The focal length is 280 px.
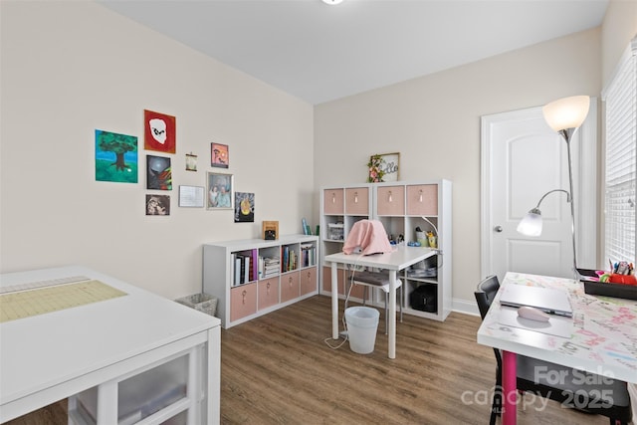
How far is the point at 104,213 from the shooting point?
2271mm

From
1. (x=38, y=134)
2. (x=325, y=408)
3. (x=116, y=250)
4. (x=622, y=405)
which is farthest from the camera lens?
(x=116, y=250)

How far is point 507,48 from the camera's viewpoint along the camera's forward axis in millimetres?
2836

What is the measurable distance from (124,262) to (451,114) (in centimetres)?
358

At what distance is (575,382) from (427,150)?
2661mm

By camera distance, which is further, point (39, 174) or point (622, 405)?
point (39, 174)

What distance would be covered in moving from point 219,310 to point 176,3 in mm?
2668

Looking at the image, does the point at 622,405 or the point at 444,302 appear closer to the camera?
the point at 622,405

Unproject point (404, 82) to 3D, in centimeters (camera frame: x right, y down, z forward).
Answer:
(107, -162, 353)

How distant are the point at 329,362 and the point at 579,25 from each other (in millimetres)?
3556

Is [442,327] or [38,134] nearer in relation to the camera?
[38,134]

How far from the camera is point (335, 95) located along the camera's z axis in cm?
400

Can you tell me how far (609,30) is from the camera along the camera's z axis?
219 cm

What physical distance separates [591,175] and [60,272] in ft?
13.7

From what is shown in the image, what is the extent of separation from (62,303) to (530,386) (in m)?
1.97

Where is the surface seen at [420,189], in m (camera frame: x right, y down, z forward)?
(1.11, -0.25, 3.10)

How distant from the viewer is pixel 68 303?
117 cm

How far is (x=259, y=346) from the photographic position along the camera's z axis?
7.86 ft

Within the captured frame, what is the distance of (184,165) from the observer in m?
2.79

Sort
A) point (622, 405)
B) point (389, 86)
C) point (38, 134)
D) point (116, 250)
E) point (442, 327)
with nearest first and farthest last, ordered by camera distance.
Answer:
point (622, 405) → point (38, 134) → point (116, 250) → point (442, 327) → point (389, 86)

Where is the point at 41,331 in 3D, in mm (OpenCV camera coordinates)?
(-866, 373, 889)

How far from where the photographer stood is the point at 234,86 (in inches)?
129

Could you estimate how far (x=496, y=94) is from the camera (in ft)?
9.74
